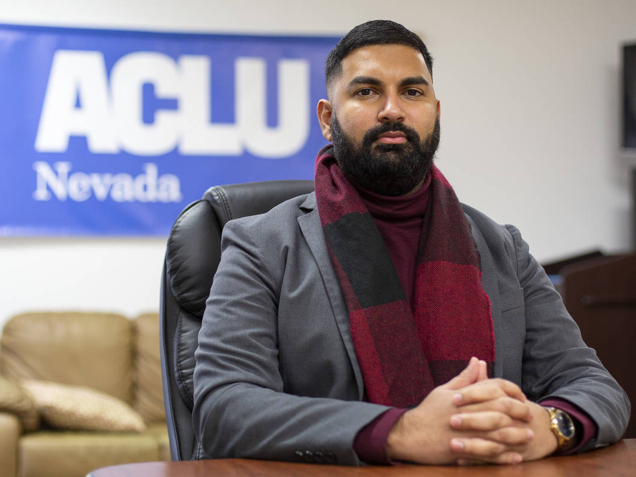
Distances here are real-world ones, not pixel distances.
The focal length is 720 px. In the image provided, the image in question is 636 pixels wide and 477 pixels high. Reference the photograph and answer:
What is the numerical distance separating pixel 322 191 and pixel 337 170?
0.10m

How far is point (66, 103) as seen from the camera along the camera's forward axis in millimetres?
3697

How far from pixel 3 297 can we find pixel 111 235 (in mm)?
628

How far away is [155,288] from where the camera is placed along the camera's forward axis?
385 cm

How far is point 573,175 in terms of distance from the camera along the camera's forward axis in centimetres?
404

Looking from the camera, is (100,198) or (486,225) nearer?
(486,225)

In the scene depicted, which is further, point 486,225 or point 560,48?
point 560,48

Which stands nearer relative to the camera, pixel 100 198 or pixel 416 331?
pixel 416 331

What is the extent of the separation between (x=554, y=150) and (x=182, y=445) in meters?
3.21

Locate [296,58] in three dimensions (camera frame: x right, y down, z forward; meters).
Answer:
(-0.11, -0.96, 3.86)

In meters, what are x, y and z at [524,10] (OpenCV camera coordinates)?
(1.15, -1.27, 4.02)

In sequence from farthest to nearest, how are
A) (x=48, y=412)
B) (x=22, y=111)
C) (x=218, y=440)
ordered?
(x=22, y=111) > (x=48, y=412) > (x=218, y=440)

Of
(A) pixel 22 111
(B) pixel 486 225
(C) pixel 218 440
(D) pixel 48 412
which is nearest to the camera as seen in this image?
(C) pixel 218 440

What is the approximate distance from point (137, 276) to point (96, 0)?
145 cm

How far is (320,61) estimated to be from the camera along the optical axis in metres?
3.86

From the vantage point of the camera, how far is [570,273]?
3040 millimetres

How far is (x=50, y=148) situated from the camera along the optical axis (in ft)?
12.0

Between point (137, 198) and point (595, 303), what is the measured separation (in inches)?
89.7

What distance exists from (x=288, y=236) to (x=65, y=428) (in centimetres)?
221

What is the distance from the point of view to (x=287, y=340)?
4.33ft

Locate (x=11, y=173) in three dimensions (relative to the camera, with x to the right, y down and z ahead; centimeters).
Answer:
(-154, -33, 364)

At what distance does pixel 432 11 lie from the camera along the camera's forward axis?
13.0 feet

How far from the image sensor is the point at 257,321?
1.30 m
